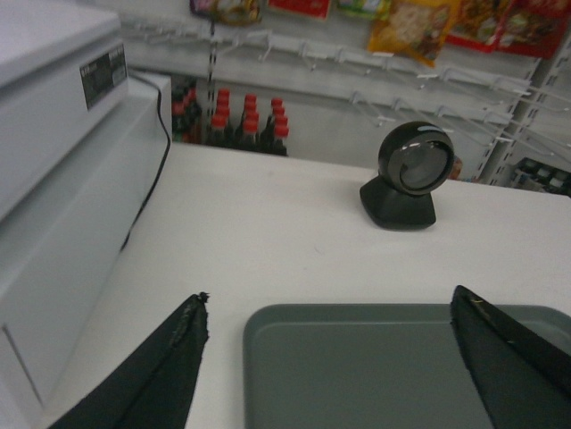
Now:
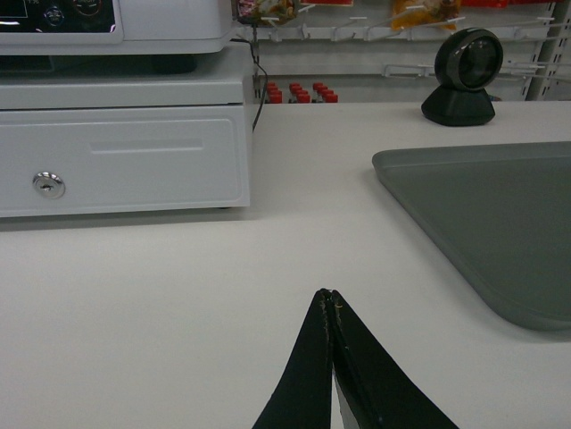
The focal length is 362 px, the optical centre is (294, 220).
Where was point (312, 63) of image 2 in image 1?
[275, 75]
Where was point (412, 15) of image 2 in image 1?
[391, 44]
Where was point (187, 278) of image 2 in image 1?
out of view
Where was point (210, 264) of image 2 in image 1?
out of view
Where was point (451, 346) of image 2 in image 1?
out of view
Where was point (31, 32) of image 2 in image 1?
out of view
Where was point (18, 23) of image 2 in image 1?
out of view
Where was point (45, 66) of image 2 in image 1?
out of view
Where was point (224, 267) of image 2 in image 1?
out of view
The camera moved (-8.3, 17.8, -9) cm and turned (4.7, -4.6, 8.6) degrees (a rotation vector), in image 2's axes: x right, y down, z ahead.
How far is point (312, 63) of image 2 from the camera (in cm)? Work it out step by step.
Match in image 1: (275, 75)
Lens distortion: small
Corrected for the turn = (275, 75) rotated by (-4.7, 4.6, -8.6) degrees = (286, 111)
Shift in y = 111 - 63 = 48 px
Pixels from centre = 111 - 220 = -109 px
Depth = (focal length * move down - pixels from centre * move ahead) / shift = (362 * 17.8 - (-109) * (-9)) / 48 = (6443.6 - 981) / 48 = 5462.6 / 48 = 113.8 cm
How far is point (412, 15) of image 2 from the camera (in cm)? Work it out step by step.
Match in image 1: (391, 44)
Lens distortion: small
Corrected for the turn = (391, 44) rotated by (-4.7, 4.6, -8.6) degrees = (393, 62)
Shift in y = 62 - 15 = 47 px
Pixels from centre = 62 - 220 = -158 px
Depth = (focal length * move down - pixels from centre * move ahead) / shift = (362 * 17.8 - (-158) * (-9)) / 47 = (6443.6 - 1422) / 47 = 5021.6 / 47 = 106.8 cm
